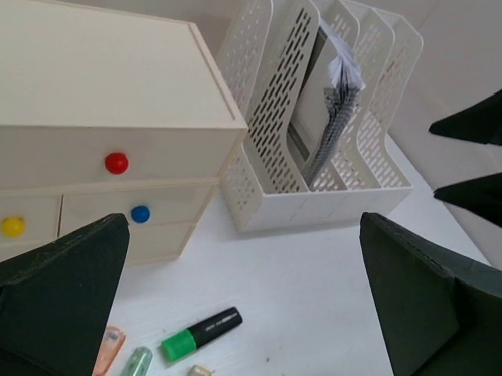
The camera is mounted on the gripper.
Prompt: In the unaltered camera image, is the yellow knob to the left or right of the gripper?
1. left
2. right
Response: 1

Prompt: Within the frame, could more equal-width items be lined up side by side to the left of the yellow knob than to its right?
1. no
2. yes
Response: 1

